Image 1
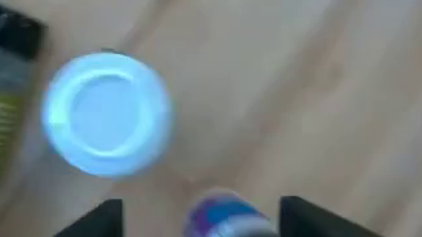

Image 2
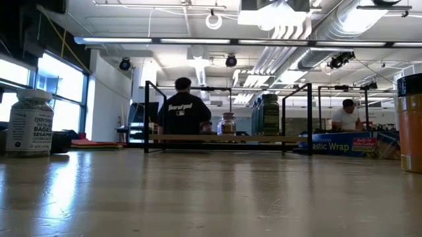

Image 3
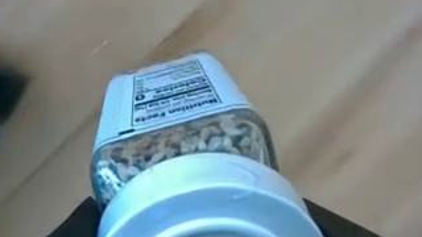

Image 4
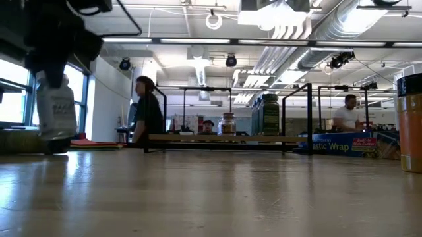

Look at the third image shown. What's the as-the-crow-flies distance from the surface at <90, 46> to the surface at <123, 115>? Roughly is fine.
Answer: 0.10 m or so.
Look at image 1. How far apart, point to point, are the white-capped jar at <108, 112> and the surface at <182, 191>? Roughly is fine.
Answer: I get 0.13 m.
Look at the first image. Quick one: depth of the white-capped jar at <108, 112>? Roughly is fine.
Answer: It's roughly 0.15 m from the lens.
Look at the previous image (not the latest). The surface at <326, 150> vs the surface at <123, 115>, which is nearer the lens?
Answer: The surface at <123, 115> is the nearer one.
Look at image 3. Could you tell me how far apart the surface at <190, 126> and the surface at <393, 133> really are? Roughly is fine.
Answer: About 0.19 m apart.
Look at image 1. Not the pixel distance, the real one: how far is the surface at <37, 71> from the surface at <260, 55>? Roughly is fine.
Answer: About 0.14 m apart.
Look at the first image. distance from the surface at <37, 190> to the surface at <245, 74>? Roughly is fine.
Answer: It comes to 0.15 m.
